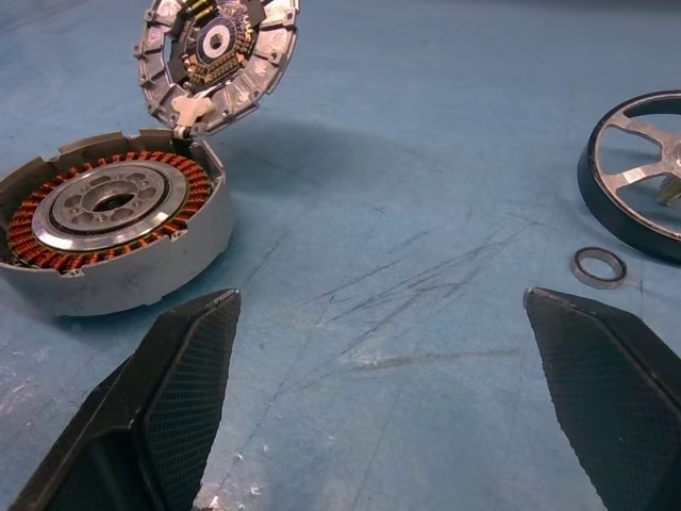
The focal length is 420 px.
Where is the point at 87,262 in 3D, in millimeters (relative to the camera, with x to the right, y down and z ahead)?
(-88, 3, 148)

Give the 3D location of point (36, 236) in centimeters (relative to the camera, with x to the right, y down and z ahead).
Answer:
(-11.2, -0.7, 15.7)

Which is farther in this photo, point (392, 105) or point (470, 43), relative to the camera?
point (470, 43)

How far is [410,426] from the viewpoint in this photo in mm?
132

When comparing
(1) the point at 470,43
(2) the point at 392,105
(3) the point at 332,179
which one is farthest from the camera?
(1) the point at 470,43

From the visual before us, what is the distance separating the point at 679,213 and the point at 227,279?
0.685 ft

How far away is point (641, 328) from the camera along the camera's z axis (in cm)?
7.3

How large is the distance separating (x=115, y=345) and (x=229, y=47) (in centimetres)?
14.0

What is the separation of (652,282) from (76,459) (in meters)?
0.20

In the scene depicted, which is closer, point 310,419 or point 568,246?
point 310,419

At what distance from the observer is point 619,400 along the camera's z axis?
0.07 metres

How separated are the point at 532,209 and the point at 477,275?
0.05 m

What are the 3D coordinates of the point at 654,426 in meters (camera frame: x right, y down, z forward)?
(0.048, 0.025, 0.062)

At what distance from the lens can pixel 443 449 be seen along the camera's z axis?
4.97 inches

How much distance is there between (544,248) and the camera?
0.18 meters

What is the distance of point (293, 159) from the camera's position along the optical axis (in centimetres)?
23.6

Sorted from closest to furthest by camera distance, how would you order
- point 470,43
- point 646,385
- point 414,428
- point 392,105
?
point 646,385, point 414,428, point 392,105, point 470,43

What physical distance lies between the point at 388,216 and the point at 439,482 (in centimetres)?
11.6

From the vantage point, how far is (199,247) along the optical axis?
16.3 centimetres

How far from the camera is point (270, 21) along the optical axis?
18.4cm

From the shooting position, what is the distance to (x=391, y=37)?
1.183 feet

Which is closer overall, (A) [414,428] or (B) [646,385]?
(B) [646,385]

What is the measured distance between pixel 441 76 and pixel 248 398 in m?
0.26
